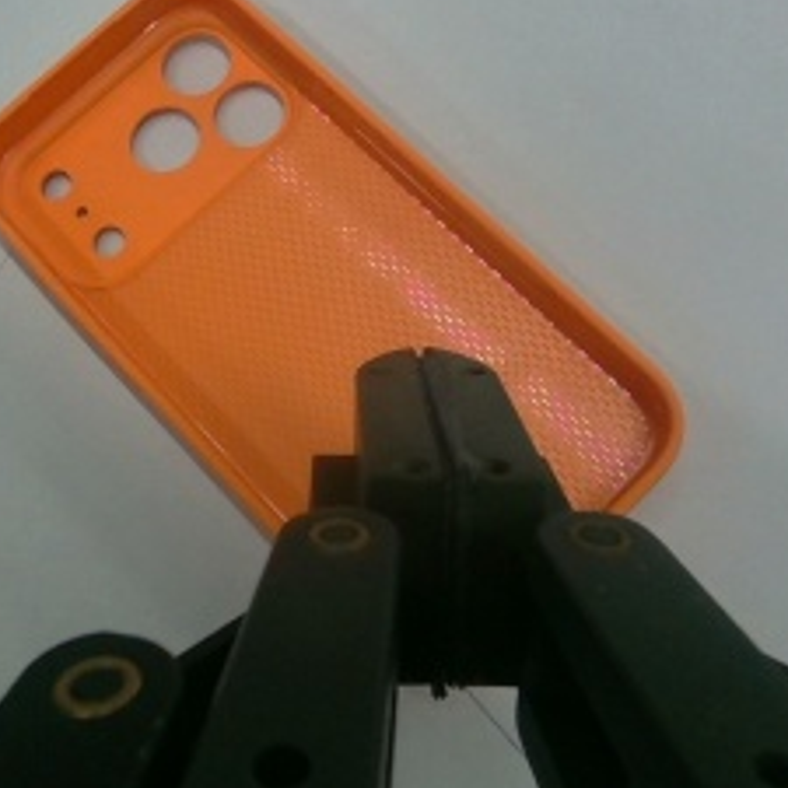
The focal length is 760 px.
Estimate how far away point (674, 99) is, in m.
0.17
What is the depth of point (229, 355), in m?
0.16
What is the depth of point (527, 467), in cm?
8.1
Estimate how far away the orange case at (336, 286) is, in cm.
16.2
